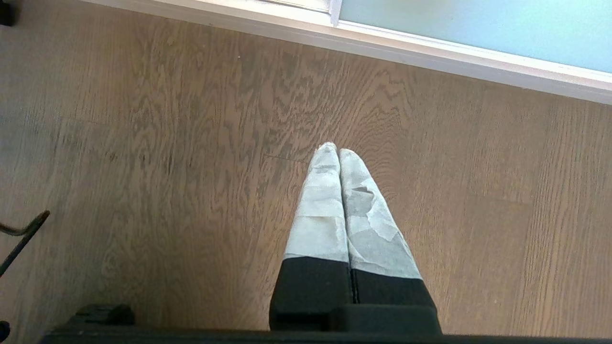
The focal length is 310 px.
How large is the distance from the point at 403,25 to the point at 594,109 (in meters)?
0.468

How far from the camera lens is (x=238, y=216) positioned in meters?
0.596

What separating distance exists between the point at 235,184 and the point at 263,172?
5.8 centimetres

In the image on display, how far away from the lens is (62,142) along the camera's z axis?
58.5cm

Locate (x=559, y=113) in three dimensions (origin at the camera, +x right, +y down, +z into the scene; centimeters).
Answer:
(51.5, -12.3, 61.8)

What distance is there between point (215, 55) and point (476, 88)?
1.714 ft

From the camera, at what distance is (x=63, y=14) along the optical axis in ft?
1.915

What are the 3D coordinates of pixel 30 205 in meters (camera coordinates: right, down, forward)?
(-0.534, 0.062, 0.583)

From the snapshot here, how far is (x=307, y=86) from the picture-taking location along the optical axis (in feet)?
1.967

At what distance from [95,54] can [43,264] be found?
418mm

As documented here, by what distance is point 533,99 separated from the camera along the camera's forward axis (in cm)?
61.6

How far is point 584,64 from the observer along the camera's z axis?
505mm

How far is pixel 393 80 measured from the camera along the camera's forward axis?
0.606m

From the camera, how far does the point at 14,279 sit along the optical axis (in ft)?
1.910

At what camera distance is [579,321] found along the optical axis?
0.621 metres

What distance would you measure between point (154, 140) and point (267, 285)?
14.08 inches

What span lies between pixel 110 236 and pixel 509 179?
2.627 ft

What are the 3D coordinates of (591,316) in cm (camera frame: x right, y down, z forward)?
(58.2, 29.4, 62.2)
